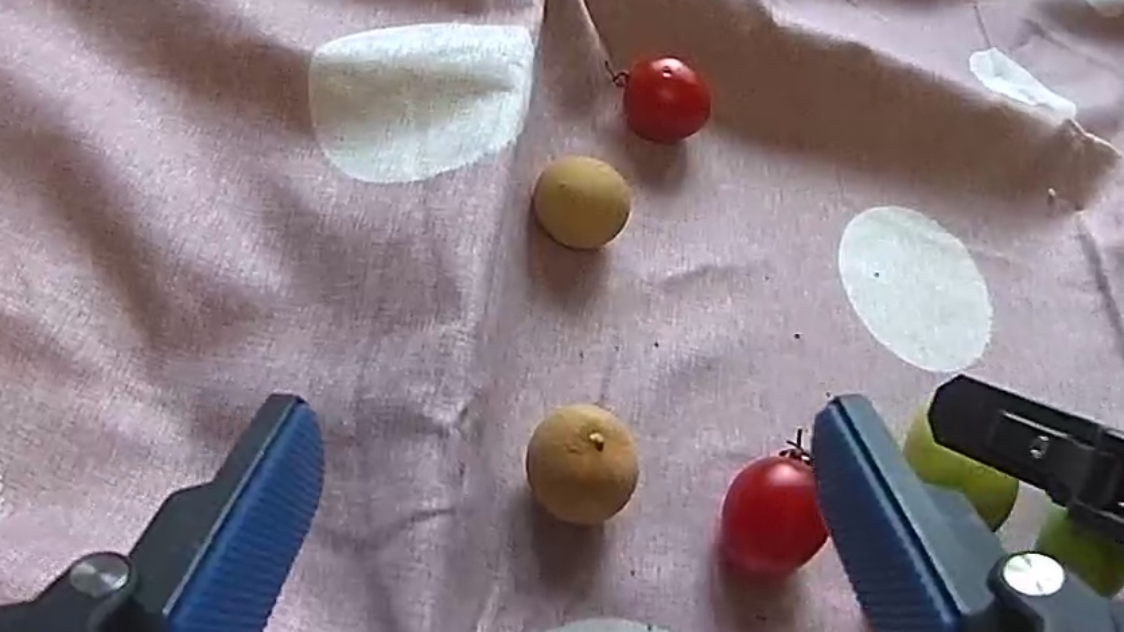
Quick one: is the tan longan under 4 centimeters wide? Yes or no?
Yes
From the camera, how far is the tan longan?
17.3 centimeters
